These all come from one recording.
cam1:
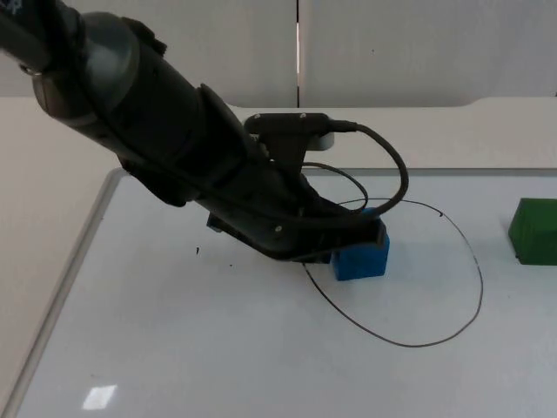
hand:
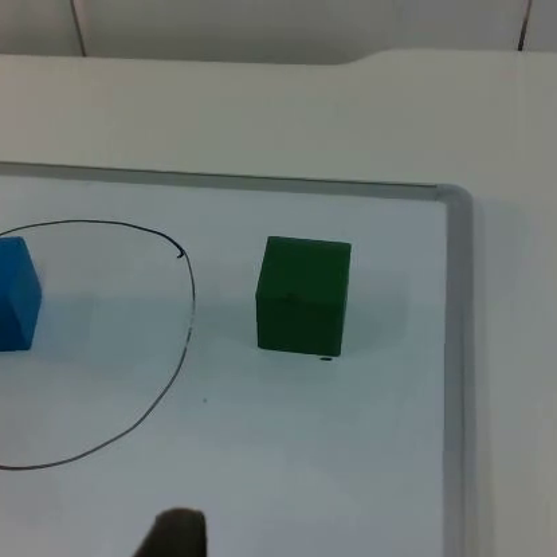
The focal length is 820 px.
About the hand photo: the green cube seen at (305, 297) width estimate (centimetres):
5.0
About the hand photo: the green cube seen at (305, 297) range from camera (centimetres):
45.0
